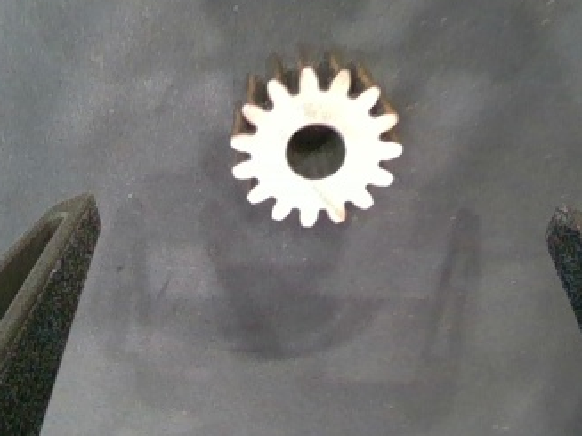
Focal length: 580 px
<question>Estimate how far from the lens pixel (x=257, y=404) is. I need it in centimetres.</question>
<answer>Maybe 22cm.</answer>
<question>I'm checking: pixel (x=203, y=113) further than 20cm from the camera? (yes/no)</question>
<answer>no</answer>
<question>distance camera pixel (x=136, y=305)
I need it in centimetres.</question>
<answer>It's 19cm away.</answer>
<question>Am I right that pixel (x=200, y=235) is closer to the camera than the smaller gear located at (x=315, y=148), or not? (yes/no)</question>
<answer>no</answer>
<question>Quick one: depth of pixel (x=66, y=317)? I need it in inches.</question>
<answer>Maybe 4in.</answer>
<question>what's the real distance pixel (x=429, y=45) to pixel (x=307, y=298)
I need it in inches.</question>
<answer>They're about 3in apart.</answer>
